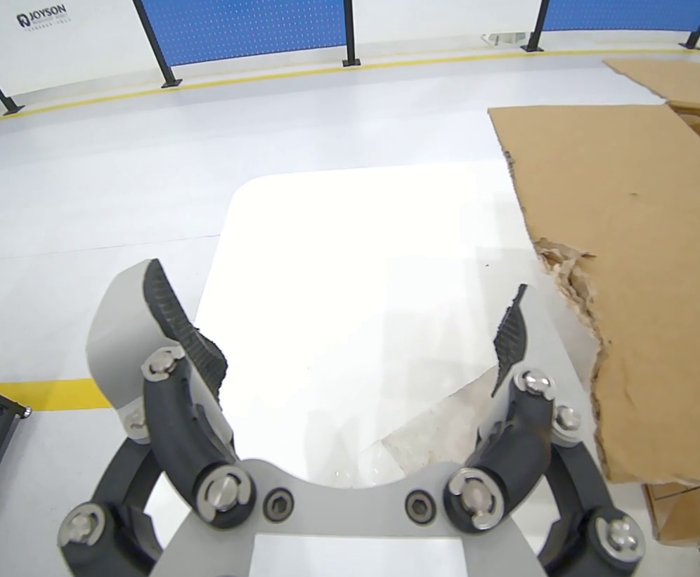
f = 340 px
Q: Any idea how far the surface at (569, 155) is from the surface at (134, 12) (m)? No need to be exact. Leave out the unit.
A: 3.1
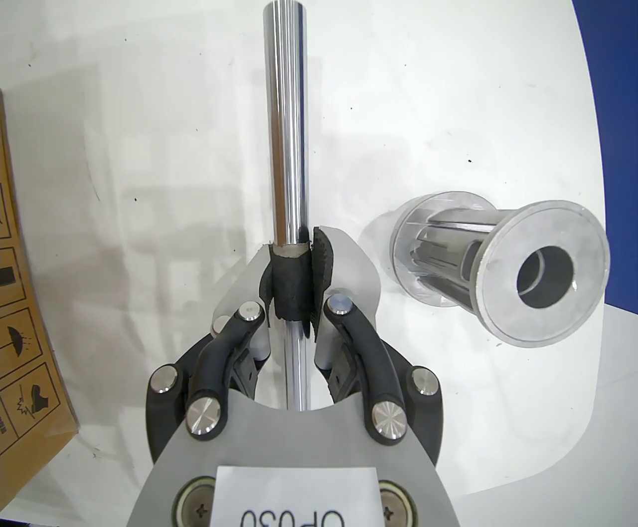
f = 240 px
Q: Any idea how far the surface at (514, 360) is from the surface at (502, 161) (m)? No need to be exact. Leave out the unit.
A: 0.1
